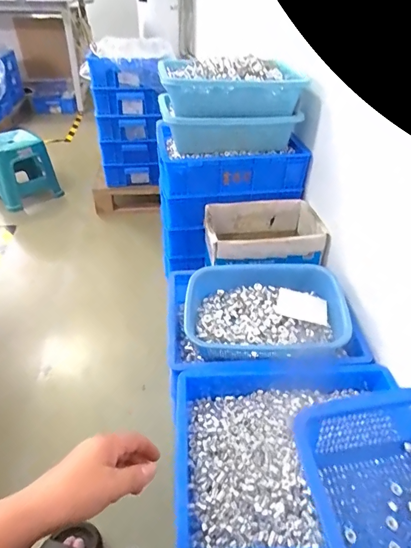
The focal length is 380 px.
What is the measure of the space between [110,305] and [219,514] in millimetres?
1027

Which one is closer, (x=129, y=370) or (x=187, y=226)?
(x=187, y=226)

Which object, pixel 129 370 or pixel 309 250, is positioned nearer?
pixel 309 250

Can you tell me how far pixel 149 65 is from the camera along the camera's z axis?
1444 mm

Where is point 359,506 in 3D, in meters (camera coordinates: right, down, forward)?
(0.196, 0.296, 0.481)

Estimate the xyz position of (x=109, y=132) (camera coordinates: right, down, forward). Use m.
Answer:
(-0.403, -0.593, 1.583)

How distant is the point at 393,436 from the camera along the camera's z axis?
526mm

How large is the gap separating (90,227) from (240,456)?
1.293 metres

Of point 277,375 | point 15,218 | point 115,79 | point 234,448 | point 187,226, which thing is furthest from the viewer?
point 15,218

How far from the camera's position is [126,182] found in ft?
5.611

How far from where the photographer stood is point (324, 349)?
767 millimetres

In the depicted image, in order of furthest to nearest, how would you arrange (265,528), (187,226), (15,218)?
1. (15,218)
2. (187,226)
3. (265,528)

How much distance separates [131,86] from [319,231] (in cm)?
98.9

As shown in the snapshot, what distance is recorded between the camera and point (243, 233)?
1133mm

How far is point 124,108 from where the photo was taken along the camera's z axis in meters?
1.527

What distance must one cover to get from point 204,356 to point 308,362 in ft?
0.711

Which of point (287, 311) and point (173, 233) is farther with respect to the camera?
point (173, 233)

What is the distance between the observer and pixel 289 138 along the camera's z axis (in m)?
1.055

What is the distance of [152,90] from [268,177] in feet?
2.464

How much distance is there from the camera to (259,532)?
1.808ft

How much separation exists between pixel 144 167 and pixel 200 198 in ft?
2.330

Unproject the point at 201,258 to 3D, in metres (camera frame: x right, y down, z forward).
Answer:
(-0.012, -0.051, 1.240)

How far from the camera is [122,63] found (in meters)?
1.414
